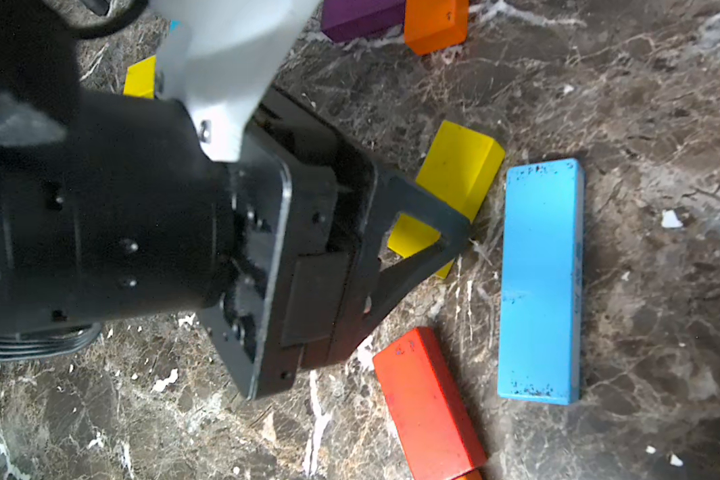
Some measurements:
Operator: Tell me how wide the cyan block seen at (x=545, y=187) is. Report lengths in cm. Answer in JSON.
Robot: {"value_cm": 3.0}
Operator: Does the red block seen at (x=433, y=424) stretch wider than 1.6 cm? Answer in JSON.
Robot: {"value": true}
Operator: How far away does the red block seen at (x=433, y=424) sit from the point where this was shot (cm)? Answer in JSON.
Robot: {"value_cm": 19.1}
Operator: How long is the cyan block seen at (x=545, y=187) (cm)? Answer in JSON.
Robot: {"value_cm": 8.6}
